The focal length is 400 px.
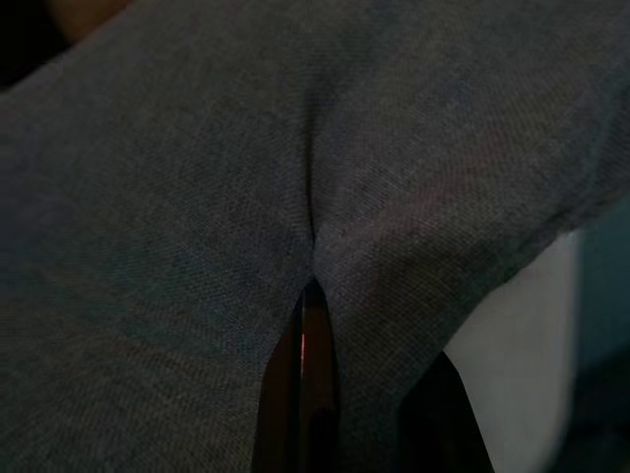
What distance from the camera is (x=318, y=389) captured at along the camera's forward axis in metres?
0.07

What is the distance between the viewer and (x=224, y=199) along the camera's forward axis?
109mm

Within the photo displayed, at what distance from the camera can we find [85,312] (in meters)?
0.11

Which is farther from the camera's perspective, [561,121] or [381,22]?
[381,22]

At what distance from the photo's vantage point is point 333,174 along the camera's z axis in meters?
0.10

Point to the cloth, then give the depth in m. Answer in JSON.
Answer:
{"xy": [247, 177], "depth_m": 0.110}

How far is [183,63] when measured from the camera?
0.408 ft

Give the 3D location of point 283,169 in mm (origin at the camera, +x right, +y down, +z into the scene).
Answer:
(-8, -17, 109)

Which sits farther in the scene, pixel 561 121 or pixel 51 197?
pixel 51 197

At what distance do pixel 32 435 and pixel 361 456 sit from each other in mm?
80

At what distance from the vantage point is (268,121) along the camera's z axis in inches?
4.46

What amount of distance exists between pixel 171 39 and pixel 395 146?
84mm

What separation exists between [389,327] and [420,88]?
0.215 feet

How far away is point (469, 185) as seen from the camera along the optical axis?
0.08 meters

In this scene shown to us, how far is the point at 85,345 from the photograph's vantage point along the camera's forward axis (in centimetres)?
10.6

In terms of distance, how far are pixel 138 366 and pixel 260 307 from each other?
3.4 centimetres

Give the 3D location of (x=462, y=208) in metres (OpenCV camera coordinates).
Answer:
(0.027, -0.004, 0.074)
